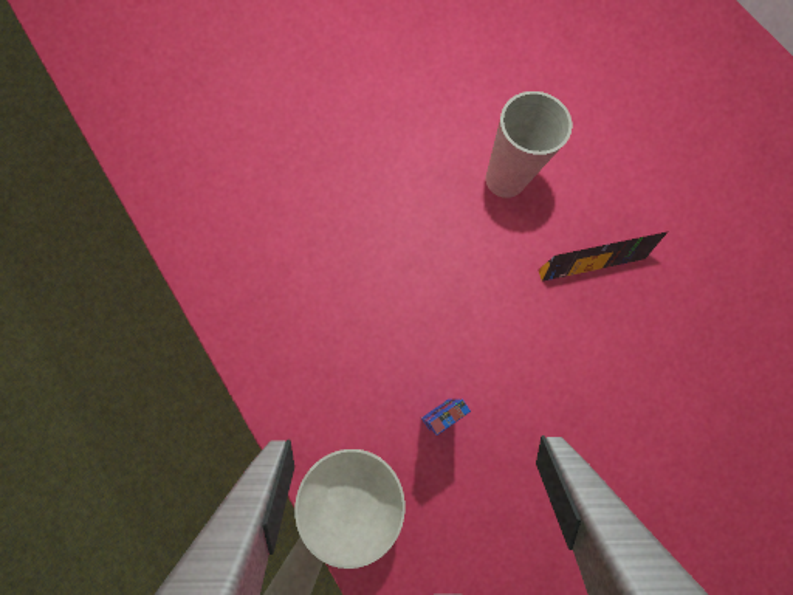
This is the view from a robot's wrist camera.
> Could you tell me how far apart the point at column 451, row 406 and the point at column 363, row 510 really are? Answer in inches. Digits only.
6
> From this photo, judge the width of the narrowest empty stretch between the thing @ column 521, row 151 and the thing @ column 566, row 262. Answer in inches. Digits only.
3
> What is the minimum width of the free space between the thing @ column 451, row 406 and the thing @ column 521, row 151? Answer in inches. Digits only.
9
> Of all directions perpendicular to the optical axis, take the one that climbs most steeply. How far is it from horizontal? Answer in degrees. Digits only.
13
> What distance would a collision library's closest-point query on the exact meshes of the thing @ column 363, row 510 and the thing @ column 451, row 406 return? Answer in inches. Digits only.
2
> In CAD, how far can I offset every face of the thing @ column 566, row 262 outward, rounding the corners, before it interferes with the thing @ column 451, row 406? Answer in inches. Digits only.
7
